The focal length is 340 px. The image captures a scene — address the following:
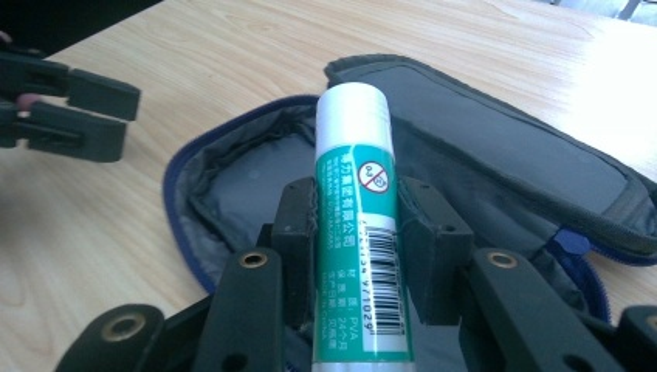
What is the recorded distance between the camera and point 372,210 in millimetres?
87

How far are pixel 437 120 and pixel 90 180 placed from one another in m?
0.259

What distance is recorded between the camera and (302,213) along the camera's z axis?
0.080 metres

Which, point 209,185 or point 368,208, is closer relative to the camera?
point 368,208

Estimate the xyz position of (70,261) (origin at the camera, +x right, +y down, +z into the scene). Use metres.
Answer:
(-0.160, 0.046, 0.208)

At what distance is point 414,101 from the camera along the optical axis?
0.252 meters

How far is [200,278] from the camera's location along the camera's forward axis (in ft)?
0.528

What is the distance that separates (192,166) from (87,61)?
0.252 metres

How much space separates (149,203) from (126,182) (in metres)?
0.032

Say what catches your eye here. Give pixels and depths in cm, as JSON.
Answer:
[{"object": "blue zipper", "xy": [171, 183], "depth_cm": 18.9}]

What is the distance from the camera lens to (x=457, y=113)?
24.7 cm

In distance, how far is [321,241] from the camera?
8.7 cm

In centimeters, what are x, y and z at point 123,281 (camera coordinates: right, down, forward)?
(-12.1, 5.6, 19.8)

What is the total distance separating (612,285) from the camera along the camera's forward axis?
0.585 ft

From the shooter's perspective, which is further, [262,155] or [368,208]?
[262,155]

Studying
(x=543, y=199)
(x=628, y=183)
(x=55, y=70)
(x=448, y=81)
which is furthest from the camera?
(x=448, y=81)

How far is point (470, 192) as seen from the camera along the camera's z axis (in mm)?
182

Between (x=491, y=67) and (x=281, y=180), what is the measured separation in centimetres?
21.8
